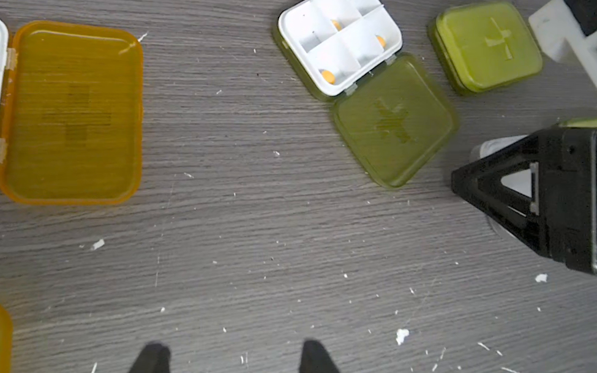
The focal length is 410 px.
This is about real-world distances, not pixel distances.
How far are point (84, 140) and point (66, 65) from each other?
0.145ft

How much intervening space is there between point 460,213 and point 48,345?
0.28 metres

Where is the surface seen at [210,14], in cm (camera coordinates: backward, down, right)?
(-27.1, -11.3, -6.2)

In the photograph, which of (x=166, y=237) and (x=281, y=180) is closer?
(x=166, y=237)

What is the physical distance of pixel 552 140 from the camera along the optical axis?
0.24 meters

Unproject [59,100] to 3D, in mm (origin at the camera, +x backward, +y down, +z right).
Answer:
(-207, -45, -134)

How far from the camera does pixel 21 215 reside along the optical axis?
19.0cm

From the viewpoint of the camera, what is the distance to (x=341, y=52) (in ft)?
0.99

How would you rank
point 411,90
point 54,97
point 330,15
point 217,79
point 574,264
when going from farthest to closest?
point 411,90 → point 330,15 → point 217,79 → point 574,264 → point 54,97

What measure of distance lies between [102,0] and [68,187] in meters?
0.12

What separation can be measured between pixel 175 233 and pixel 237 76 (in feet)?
0.35

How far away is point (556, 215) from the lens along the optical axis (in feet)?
0.78

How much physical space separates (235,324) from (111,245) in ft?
0.26

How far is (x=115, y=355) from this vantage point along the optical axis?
0.658ft

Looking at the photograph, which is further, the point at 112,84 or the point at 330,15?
the point at 330,15

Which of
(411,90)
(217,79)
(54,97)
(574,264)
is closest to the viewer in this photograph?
(54,97)

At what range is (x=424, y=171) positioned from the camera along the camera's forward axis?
0.33m

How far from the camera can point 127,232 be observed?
21.4 cm

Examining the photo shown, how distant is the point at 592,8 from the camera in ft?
0.78

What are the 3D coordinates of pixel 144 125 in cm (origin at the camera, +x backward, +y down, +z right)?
(-23.2, -3.5, -9.2)

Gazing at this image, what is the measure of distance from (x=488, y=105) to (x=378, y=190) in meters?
0.15

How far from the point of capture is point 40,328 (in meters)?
0.19

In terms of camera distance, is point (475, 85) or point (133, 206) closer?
point (133, 206)
